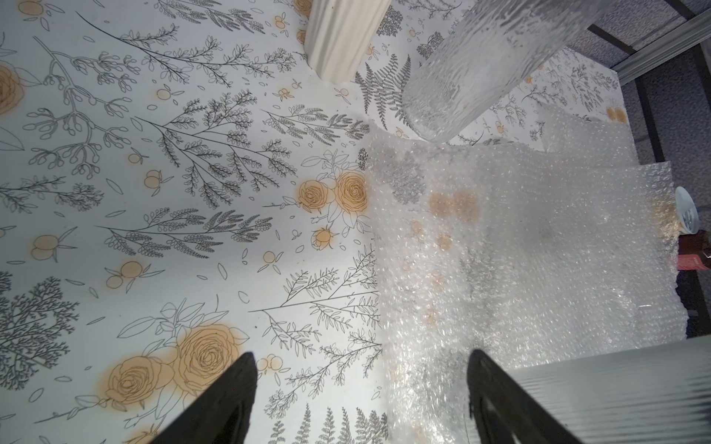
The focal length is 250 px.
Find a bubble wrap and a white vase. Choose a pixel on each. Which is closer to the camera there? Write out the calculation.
Bubble wrap: pixel (527, 244), depth ≈ 32.8 cm
White vase: pixel (344, 22), depth ≈ 19.8 cm
Depths: 19.8 < 32.8
Closer to the camera: white vase
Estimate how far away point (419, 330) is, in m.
0.247
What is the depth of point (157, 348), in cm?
16.8
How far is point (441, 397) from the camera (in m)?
0.242
